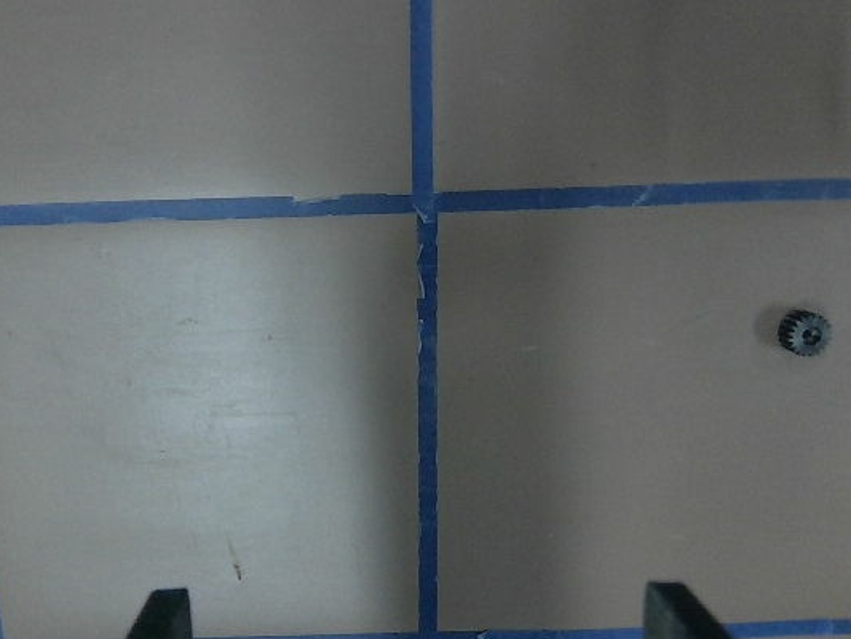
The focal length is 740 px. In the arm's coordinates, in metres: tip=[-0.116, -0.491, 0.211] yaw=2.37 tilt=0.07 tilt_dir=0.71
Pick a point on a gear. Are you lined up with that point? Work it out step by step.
Gear: pixel (803, 333)
Where the gripper would land: (385, 368)
Error right in the picture ≈ 0.208 m
Error up in the picture ≈ 0.014 m
Picture right, in the arm's axes = (cos(yaw), sin(yaw)) = (cos(2.37), sin(2.37)) = (-0.717, 0.697)
Picture up, in the arm's axes = (-sin(yaw), cos(yaw)) = (-0.697, -0.717)
Move = error right × picture right + error up × picture up = 0.208 × (-0.717, 0.697) + 0.014 × (-0.697, -0.717) = (-0.159, 0.135) m
Target = tip + move = (-0.116, -0.491) + (-0.159, 0.135) = (-0.275, -0.356) m
Distance to move = √((-0.159)² + 0.135²) = 0.209 m
Lined up (within 0.02 m)? 0.209 ≥ 0.02, so no
